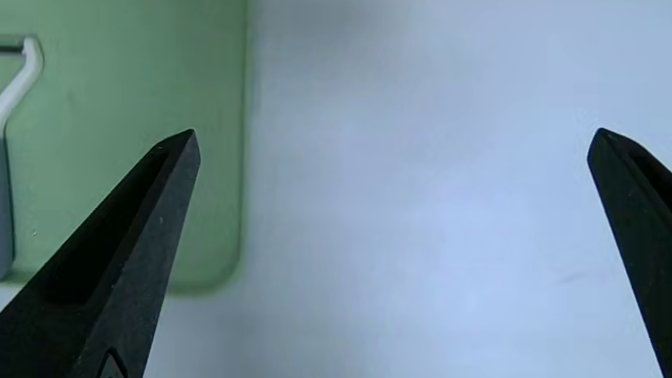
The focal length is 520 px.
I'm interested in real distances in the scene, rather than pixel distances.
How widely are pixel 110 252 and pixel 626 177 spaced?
102 mm

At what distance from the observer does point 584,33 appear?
11.81 inches

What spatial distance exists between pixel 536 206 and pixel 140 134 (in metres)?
0.242

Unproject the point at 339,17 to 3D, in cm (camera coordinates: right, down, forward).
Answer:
(0.2, -10.0, 30.2)

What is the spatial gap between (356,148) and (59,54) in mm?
183

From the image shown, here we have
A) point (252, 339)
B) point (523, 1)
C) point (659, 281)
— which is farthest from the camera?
point (252, 339)

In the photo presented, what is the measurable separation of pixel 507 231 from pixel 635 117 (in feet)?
0.335

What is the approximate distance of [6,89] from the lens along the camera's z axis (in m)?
0.302

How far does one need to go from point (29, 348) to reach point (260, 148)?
246mm

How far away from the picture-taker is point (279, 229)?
31.8 cm

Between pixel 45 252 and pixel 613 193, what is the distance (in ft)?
1.049

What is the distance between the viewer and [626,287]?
316mm

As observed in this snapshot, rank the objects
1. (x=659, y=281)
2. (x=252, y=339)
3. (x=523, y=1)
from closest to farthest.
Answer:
(x=659, y=281) → (x=523, y=1) → (x=252, y=339)

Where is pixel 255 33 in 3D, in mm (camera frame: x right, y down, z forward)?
(-47, -92, 304)

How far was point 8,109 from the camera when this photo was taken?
0.306 metres

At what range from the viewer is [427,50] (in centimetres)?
30.3

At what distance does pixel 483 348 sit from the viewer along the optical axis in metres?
0.324

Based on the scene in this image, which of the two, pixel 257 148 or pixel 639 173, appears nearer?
pixel 639 173

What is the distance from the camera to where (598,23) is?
299mm

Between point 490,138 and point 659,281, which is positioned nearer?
point 659,281

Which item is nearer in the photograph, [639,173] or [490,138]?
[639,173]

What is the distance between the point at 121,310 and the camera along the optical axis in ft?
0.276

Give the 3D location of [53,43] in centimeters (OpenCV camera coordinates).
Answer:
(-16.6, -8.5, 30.4)
